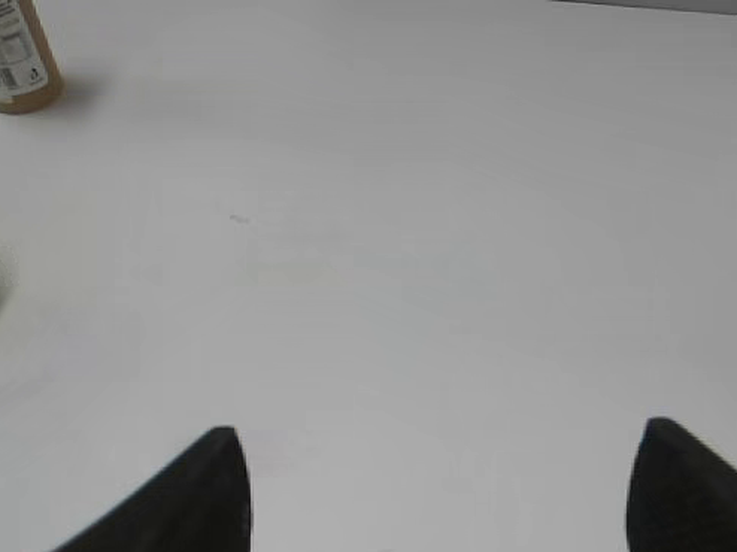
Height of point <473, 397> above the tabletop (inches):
0
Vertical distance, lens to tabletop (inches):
12
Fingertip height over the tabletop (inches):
8
